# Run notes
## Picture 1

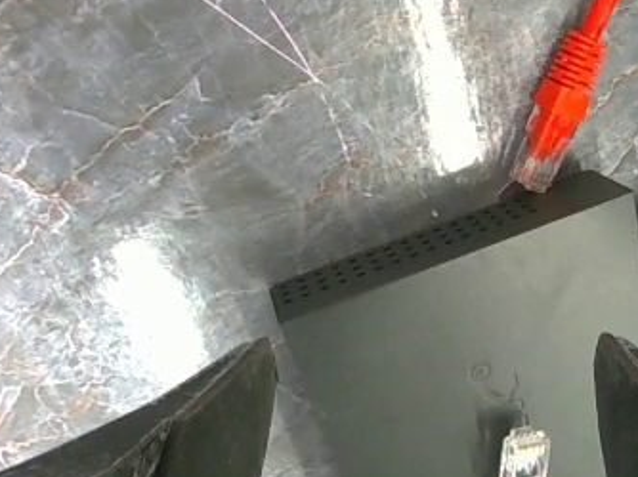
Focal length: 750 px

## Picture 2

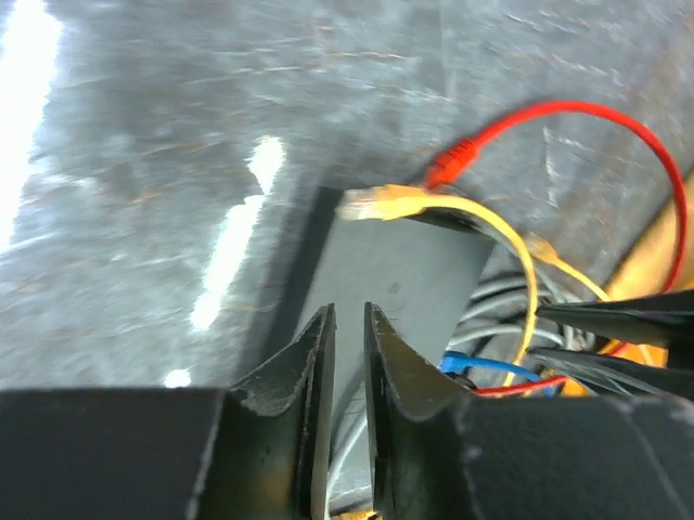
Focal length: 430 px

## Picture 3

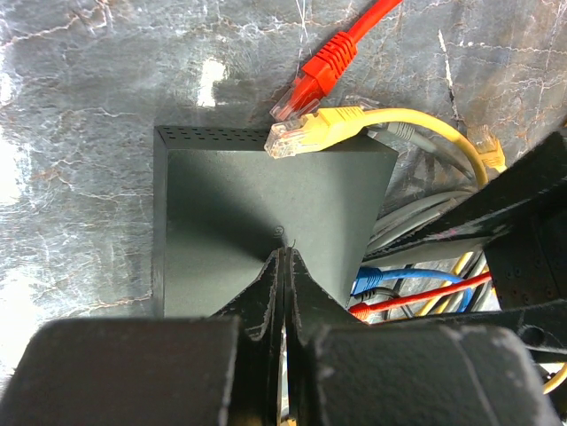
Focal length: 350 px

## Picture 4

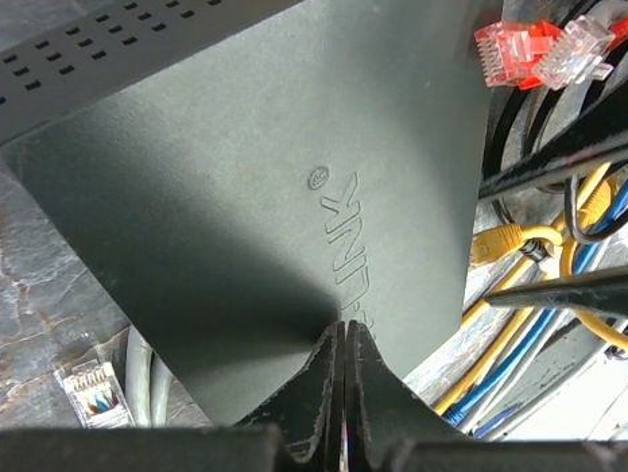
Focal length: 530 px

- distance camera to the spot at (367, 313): 15.5 cm
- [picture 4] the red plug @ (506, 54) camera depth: 12.0 cm
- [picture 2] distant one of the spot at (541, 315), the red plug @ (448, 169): the spot at (541, 315)
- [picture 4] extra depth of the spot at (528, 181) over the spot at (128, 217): 9.0 cm
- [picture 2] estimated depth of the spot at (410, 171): 21.6 cm
